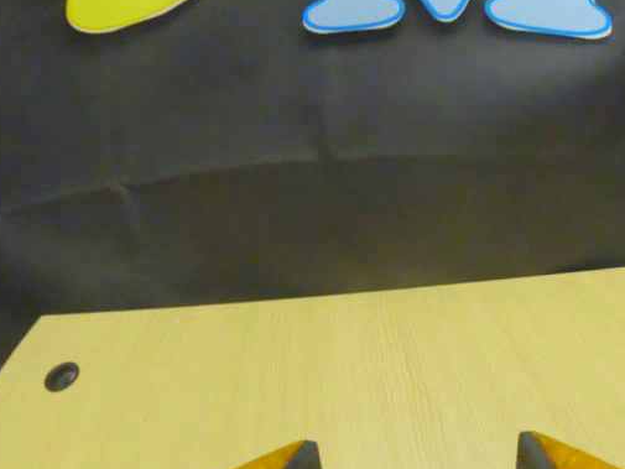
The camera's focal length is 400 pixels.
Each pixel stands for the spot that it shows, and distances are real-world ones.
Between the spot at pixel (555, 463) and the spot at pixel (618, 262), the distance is 0.59 m.
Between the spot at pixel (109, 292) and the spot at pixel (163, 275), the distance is 0.13 m.
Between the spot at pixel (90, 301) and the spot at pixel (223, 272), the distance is 0.30 m.
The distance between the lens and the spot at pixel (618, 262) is 0.50 m.
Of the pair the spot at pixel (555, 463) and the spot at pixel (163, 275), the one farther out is the spot at pixel (163, 275).
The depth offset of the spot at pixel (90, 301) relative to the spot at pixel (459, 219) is 0.14 m.
